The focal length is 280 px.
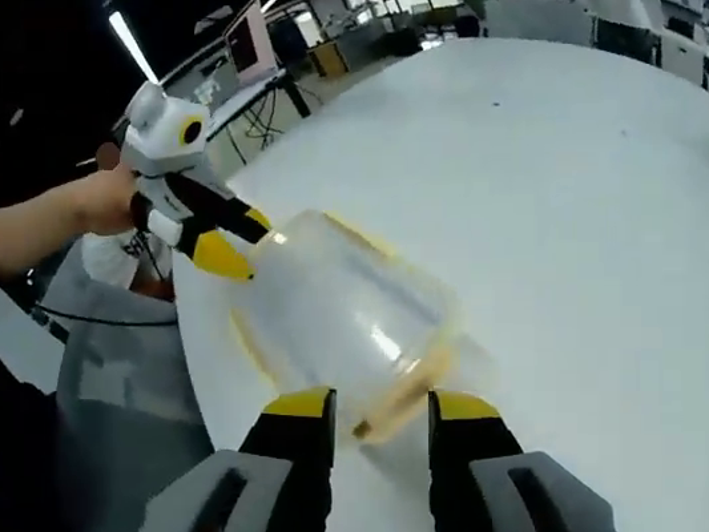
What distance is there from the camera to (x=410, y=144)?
0.373 m

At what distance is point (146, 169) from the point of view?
178mm

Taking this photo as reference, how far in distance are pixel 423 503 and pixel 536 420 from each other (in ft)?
0.297

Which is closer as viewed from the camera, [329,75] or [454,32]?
[454,32]

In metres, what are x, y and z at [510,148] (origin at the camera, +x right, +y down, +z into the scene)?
(0.186, -0.144, 0.283)

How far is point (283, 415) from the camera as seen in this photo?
8.2 centimetres

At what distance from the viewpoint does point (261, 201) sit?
47.0cm

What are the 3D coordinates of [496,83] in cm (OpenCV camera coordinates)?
(26.5, -35.4, 40.6)

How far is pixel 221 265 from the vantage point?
0.629 feet

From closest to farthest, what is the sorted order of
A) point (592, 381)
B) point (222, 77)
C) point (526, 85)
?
point (592, 381), point (526, 85), point (222, 77)

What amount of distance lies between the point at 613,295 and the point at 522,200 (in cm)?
12.9

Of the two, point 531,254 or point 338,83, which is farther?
point 338,83

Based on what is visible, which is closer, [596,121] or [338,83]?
[596,121]

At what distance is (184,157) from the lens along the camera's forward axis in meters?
0.211

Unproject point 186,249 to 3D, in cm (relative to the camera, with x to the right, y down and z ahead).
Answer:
(-12.9, -1.3, 18.9)

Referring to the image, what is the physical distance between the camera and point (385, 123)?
1.491ft

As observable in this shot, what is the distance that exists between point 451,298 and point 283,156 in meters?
0.492

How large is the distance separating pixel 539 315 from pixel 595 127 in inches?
11.98

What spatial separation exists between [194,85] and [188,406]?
5684mm

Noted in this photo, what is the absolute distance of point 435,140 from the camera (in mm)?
355

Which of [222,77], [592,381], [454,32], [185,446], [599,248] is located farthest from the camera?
[222,77]

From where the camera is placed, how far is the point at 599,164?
210 mm

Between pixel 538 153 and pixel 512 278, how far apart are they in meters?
0.178
